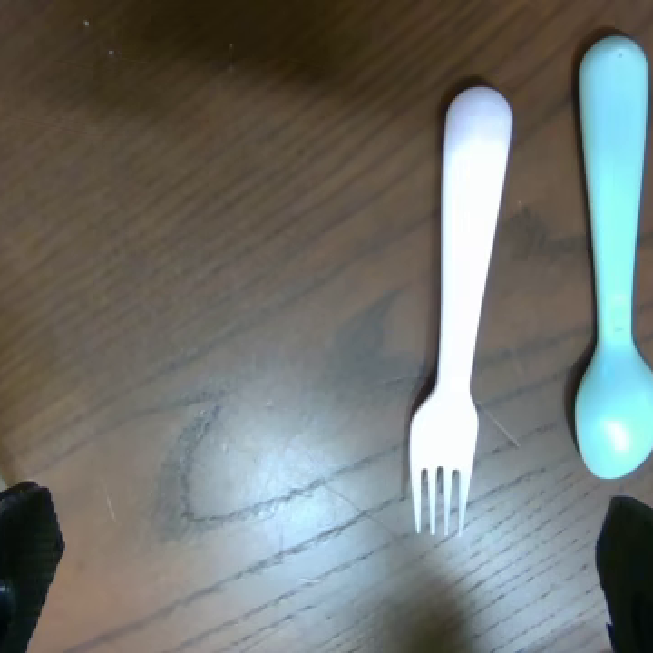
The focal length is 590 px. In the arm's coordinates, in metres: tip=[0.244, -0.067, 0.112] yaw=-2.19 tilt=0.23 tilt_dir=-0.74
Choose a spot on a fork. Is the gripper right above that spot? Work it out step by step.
Fork: pixel (468, 292)
Where the gripper would land: (311, 352)
Error right in the image ≈ 0.055 m
Error up in the image ≈ 0.023 m
Image right, in the arm's axes = (cos(yaw), sin(yaw)) = (cos(-2.19), sin(-2.19)) = (-0.580, -0.814)
Image up, in the arm's axes = (-sin(yaw), cos(yaw)) = (0.814, -0.580)
Move = error right × image right + error up × image up = 0.055 × (-0.580, -0.814) + 0.023 × (0.814, -0.580) = (-0.013, -0.058) m
Goal = tip + move = (0.244, -0.067) + (-0.013, -0.058) = (0.231, -0.125) m
Distance to move = √((-0.013)² + (-0.058)²) = 0.059 m
Lined up (within 0.02 m)? 0.059 ≥ 0.02, so no
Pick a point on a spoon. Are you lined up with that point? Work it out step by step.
Spoon: pixel (615, 238)
Where the gripper would land: (311, 352)
Error right in the image ≈ 0.106 m
Error up in the image ≈ 0.042 m
Image right, in the arm's axes = (cos(yaw), sin(yaw)) = (cos(-2.19), sin(-2.19)) = (-0.580, -0.814)
Image up, in the arm's axes = (-sin(yaw), cos(yaw)) = (0.814, -0.580)
Move = error right × image right + error up × image up = 0.106 × (-0.580, -0.814) + 0.042 × (0.814, -0.580) = (-0.027, -0.111) m
Goal = tip + move = (0.244, -0.067) + (-0.027, -0.111) = (0.217, -0.178) m
Distance to move = √((-0.027)² + (-0.111)²) = 0.114 m
Lined up (within 0.02 m)? 0.114 ≥ 0.02, so no
